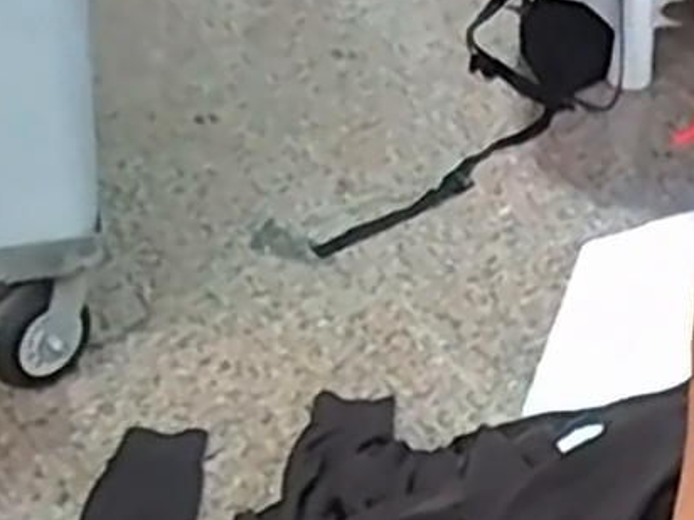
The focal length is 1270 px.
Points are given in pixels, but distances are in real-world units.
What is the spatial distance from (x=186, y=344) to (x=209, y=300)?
0.241 feet

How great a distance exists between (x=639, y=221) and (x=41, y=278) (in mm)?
719

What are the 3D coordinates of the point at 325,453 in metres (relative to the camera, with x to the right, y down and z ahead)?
(-0.019, 0.186, 1.232)

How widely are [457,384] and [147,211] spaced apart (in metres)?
0.48

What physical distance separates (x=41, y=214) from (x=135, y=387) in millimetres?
209

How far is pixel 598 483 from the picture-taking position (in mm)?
780

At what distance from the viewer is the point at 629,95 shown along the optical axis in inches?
70.03

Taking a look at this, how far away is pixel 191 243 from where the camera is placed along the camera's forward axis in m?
1.55

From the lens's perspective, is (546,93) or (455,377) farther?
(546,93)

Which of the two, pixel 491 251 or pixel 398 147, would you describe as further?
pixel 398 147

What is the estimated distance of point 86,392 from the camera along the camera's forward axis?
1.35 m

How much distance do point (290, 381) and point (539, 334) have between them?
0.915ft

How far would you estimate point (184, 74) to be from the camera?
1.87m

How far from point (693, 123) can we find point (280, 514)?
891mm

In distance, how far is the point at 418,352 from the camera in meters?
1.39

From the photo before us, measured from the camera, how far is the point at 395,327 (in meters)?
1.42

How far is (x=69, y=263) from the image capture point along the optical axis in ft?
4.18

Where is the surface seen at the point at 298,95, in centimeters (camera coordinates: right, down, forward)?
(-6.6, -23.2, 180.2)

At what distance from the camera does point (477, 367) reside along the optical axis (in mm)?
1364

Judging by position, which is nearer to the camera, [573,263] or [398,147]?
[573,263]

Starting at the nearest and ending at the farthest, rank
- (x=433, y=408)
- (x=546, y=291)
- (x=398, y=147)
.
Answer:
(x=433, y=408), (x=546, y=291), (x=398, y=147)

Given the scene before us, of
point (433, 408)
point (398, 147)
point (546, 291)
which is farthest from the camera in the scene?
point (398, 147)

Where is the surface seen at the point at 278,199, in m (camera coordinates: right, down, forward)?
(-0.085, -0.077, 1.630)
